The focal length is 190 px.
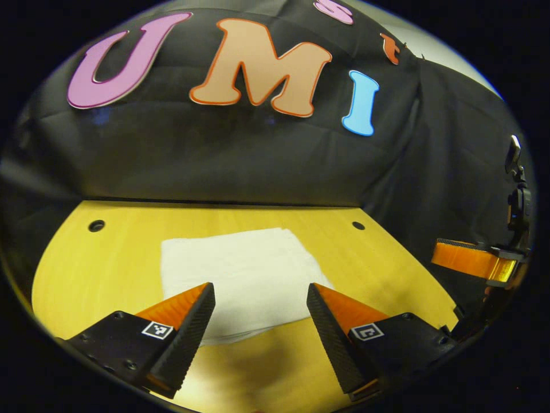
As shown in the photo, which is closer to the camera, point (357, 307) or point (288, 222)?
point (357, 307)

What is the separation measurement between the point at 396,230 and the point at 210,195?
804 mm

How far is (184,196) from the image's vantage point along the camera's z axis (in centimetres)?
45.9

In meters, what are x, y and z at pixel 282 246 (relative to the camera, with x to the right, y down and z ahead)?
(0.019, 0.111, 0.434)

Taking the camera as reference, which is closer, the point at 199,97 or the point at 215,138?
the point at 199,97

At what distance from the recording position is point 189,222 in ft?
1.476

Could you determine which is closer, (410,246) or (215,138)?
(215,138)

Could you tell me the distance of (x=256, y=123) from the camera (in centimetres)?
41.6

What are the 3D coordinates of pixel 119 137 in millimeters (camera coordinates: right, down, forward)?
(-353, -184, 278)

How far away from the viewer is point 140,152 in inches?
12.99

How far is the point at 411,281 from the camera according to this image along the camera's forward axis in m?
0.399

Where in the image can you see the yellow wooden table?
[87, 269]

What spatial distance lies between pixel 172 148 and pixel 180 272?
1.035 ft

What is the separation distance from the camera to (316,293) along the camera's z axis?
12.8cm

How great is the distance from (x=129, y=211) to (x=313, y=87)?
655 mm

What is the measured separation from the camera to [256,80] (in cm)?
33.4

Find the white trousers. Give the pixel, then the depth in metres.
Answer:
[242, 275], 0.326 metres

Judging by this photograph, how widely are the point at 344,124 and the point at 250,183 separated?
372 millimetres

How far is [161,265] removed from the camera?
29.1 cm
